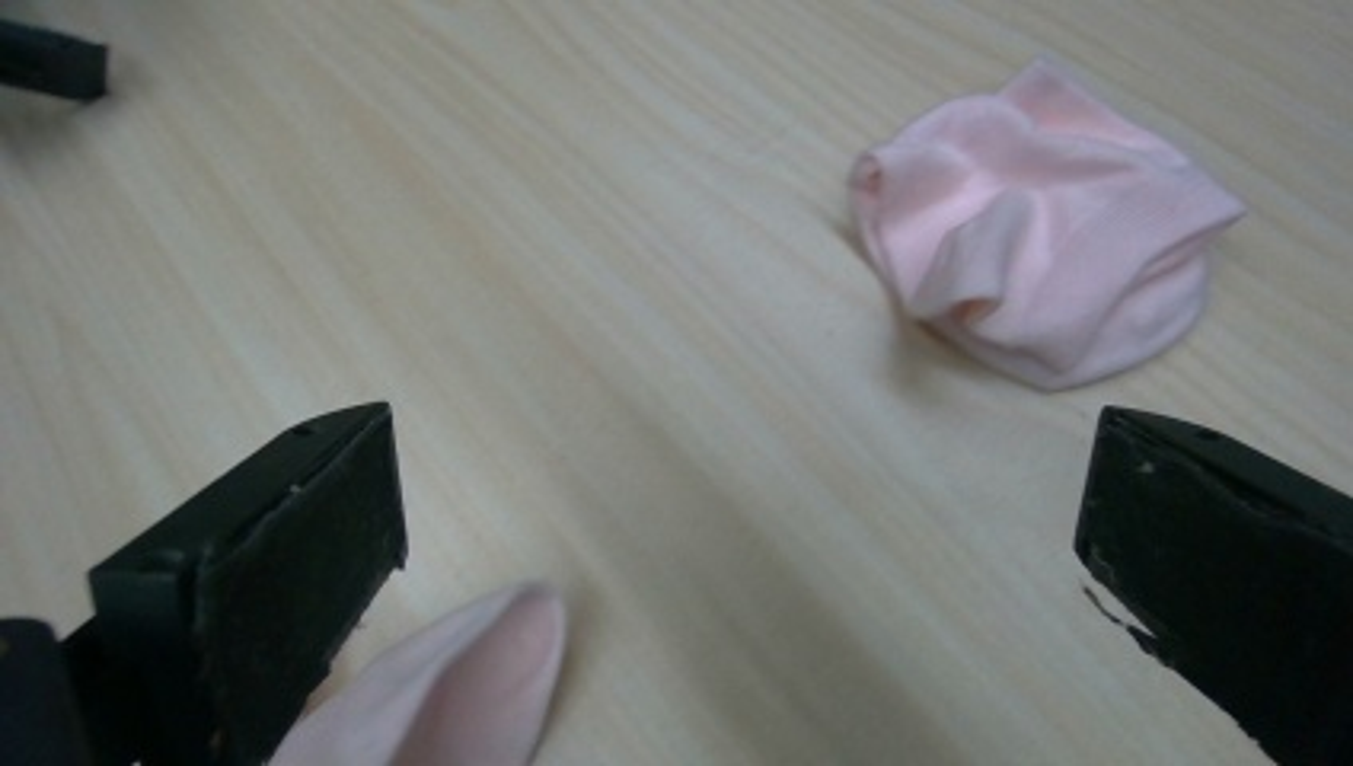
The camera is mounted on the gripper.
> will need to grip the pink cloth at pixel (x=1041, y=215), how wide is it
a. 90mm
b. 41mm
a.
